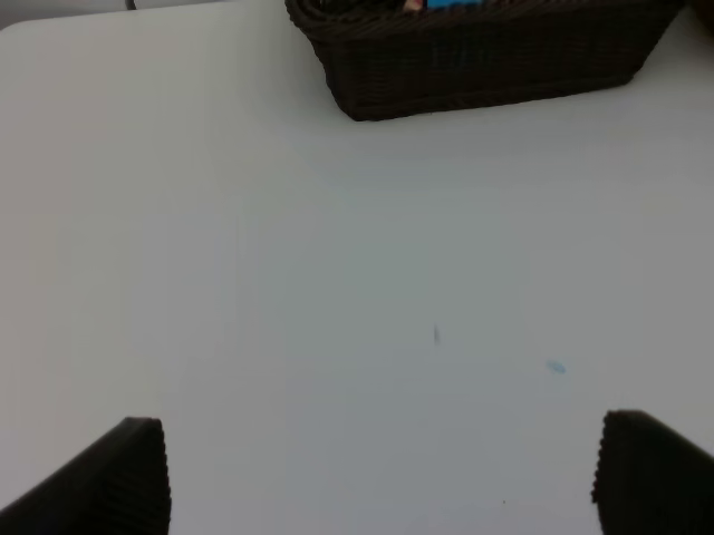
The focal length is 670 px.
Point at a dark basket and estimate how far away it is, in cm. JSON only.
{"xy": [491, 67], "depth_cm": 46.2}
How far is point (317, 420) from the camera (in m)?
0.355
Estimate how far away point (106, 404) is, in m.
0.370
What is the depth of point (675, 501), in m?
0.096
